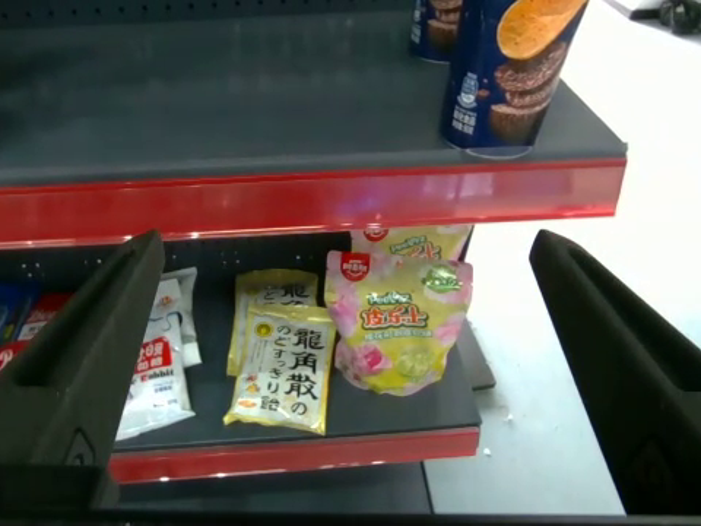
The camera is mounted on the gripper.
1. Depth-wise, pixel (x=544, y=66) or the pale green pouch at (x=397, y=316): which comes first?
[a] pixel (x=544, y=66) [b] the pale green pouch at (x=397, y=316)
[a] pixel (x=544, y=66)
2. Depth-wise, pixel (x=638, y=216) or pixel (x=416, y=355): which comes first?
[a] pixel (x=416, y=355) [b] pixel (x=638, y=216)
[a] pixel (x=416, y=355)
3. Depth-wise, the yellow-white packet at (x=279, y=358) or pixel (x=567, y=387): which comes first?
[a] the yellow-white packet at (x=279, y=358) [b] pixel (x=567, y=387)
[a] the yellow-white packet at (x=279, y=358)
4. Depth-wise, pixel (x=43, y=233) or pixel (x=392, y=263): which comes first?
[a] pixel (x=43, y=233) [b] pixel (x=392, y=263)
[a] pixel (x=43, y=233)
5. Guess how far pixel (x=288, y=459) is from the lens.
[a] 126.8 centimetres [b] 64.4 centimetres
[b] 64.4 centimetres
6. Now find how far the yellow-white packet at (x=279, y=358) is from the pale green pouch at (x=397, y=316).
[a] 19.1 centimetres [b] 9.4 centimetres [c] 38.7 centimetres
[a] 19.1 centimetres
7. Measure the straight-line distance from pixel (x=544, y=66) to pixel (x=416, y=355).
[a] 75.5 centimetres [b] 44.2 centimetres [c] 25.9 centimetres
[b] 44.2 centimetres
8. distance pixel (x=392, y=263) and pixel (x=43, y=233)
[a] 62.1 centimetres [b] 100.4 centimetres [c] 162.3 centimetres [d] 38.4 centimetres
[d] 38.4 centimetres
